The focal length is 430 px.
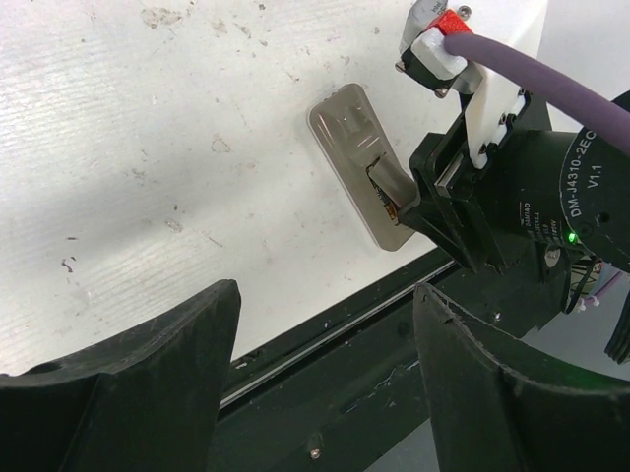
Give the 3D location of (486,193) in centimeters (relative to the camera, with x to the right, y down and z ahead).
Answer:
(8.4, -2.1, 20.5)

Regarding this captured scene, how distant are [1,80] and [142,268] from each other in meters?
0.121

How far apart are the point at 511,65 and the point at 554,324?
1.636 feet

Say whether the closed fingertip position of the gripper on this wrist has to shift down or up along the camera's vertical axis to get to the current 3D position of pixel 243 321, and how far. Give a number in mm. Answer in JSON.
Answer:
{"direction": "down", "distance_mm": 43}

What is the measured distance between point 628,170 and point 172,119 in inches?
9.38

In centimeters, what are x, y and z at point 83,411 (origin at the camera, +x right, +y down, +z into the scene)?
(-3.3, 2.5, 6.2)

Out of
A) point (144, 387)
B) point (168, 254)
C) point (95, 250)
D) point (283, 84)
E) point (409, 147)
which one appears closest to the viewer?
point (144, 387)

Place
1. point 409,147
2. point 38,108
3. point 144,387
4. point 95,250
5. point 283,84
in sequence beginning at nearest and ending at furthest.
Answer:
point 144,387 → point 38,108 → point 95,250 → point 283,84 → point 409,147

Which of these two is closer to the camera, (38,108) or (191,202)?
(38,108)

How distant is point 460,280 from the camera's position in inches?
16.53

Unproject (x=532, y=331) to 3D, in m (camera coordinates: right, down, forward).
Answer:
(0.261, 0.115, 0.494)

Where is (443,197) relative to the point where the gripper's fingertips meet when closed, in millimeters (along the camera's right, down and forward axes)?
(63, -39, 67)

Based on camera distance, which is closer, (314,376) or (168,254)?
(168,254)

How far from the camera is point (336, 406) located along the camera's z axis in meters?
0.363

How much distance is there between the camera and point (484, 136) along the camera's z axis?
19.3cm

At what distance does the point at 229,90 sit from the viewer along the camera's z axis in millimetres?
280

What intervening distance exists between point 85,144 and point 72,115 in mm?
16

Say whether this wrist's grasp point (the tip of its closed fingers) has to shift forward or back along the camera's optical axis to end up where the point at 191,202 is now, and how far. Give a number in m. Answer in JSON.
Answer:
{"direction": "forward", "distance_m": 0.130}

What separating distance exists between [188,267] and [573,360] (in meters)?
0.535

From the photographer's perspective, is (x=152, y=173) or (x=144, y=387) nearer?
(x=144, y=387)

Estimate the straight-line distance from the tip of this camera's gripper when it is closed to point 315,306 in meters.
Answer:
0.193

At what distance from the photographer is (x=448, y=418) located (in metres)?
0.099

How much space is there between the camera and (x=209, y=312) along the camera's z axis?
0.384 ft

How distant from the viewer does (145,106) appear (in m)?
0.258

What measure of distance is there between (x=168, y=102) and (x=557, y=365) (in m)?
0.254

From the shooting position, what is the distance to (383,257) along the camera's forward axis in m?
0.366

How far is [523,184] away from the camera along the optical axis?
0.197 metres
